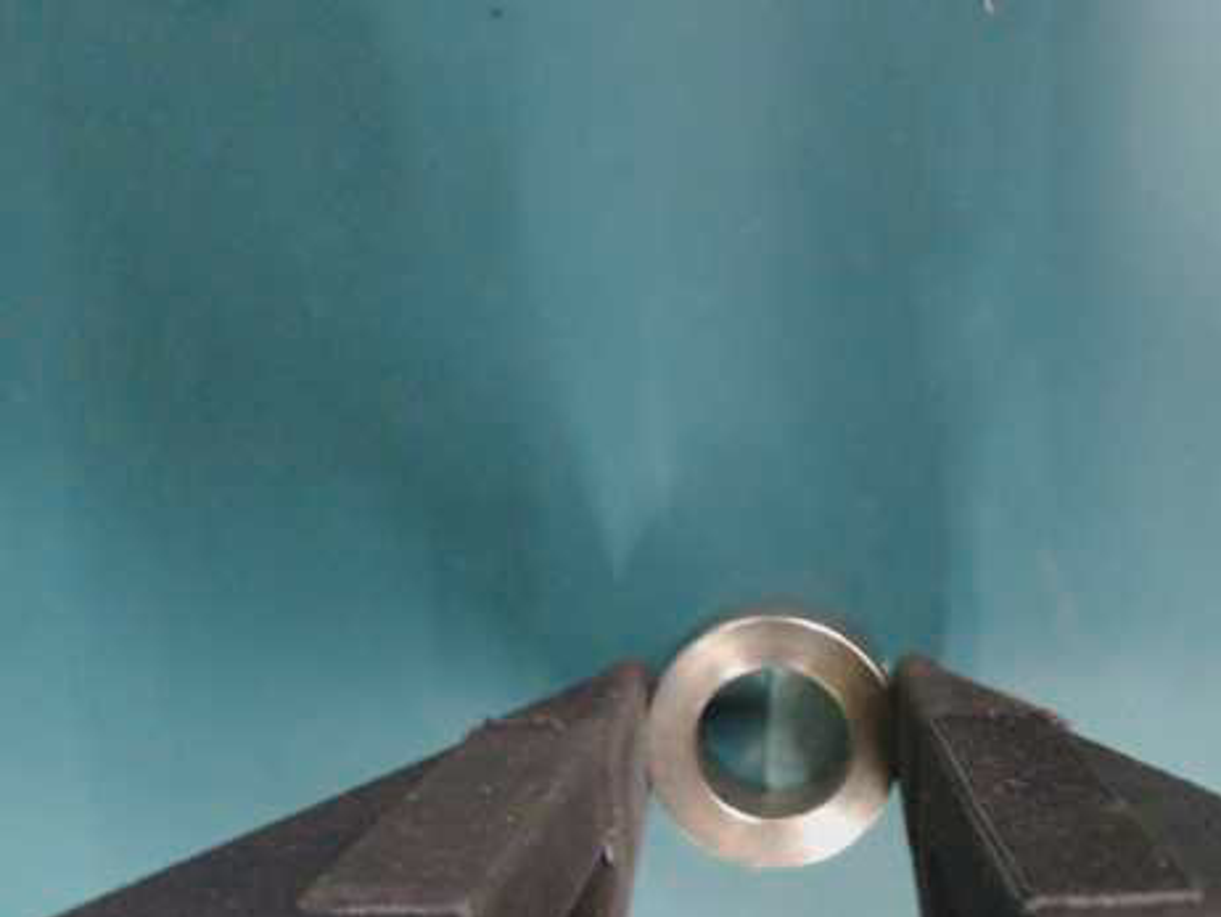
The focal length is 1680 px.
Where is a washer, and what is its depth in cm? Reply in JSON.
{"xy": [749, 825], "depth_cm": 15.9}
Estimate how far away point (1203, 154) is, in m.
0.16
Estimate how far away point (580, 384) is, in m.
0.16
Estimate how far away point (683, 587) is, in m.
0.16
